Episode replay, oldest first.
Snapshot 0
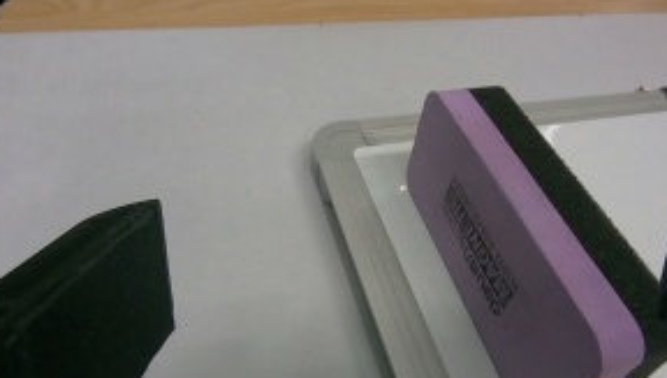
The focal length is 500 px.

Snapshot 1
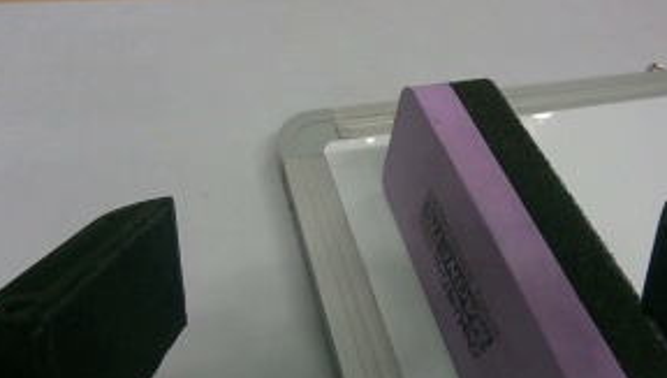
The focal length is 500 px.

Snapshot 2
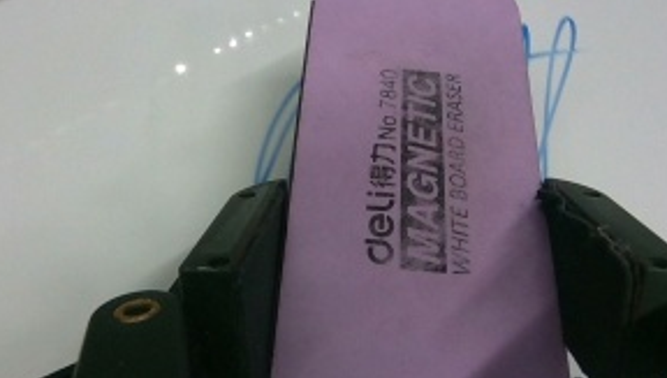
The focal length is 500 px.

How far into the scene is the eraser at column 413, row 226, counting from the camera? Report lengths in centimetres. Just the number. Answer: 8.2
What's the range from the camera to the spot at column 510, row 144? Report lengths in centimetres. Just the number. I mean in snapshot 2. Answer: 9.0
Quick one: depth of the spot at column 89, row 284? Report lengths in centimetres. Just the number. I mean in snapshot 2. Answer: 12.2
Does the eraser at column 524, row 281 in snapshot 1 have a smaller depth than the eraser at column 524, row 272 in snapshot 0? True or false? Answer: True.
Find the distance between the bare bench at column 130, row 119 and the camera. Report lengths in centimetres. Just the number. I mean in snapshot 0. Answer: 24.4
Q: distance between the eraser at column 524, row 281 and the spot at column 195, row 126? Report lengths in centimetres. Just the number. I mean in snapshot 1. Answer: 15.4
